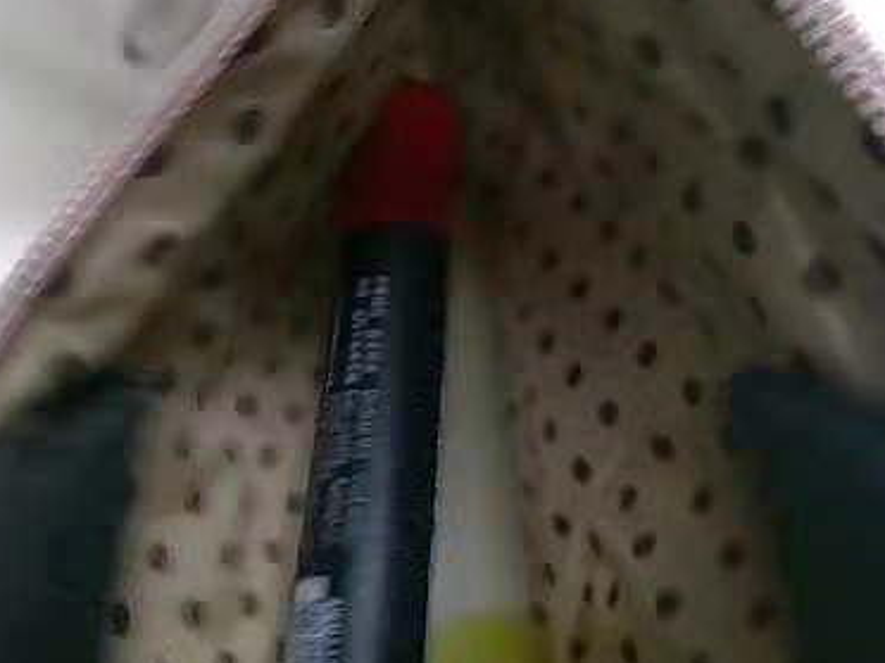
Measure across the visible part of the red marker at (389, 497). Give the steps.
Real size ~ 1.7 cm
Endpoints: (309, 492), (435, 501)
Size in pixels = sqrt((435 - 309)**2 + (501 - 492)**2) = 126 px
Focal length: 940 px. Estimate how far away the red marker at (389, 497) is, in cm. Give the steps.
Depth = focal length * real size / size in pixels = 940 * 1.7 / 126 = 12.7 cm
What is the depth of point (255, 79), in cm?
9.3
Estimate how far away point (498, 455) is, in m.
0.15
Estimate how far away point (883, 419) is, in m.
0.08
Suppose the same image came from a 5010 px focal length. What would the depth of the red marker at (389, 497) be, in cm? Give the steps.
Depth = focal length * real size / size in pixels = 5010 * 1.7 / 126 = 67.6 cm
